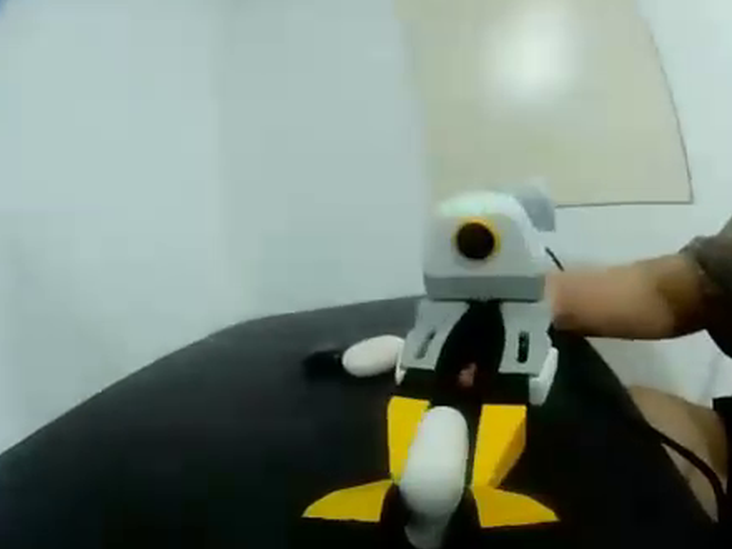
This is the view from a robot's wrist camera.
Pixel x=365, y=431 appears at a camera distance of 207 mm.
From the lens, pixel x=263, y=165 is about 821 mm away.
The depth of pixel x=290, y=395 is 295 mm.
